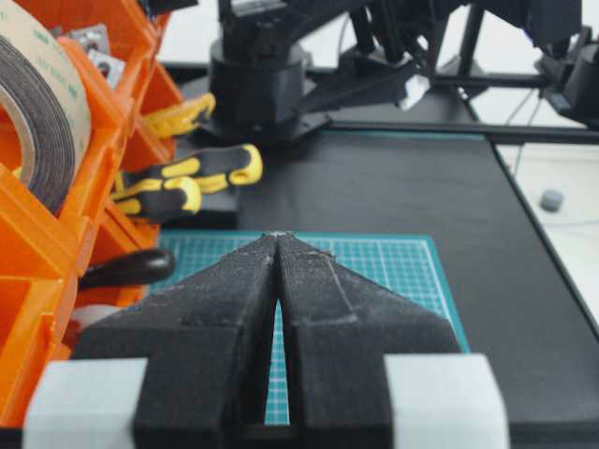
At what distance from the camera does the spot at pixel x=485, y=340 appear? (Unit: centimeters)
=> 53.1 cm.
What is the distance between the camera and the spot at pixel x=440, y=124? (Unit: centimeters)
=> 80.8 cm.
What's the depth of the spot at pixel x=312, y=228 in this frame? (Unit: centimeters)
=> 63.8 cm.
How much distance separates the camera from the spot at pixel x=109, y=140? (Unit: centimeters)
=> 27.9 cm.
Find the distance between the spot at pixel x=580, y=375 and the camera. (Unit: centimeters)
=> 50.7 cm.
Estimate how far from the lens the spot at pixel x=35, y=383 is. (Unit: centimeters)
=> 18.7 cm.
Checking: how far is the spot at pixel x=47, y=152 from my camera right now? (Unit: centimeters)
=> 23.5 cm.
How far is the spot at pixel x=109, y=140 to the spot at pixel x=580, y=375? (Unit: centimeters)
=> 43.9 cm.
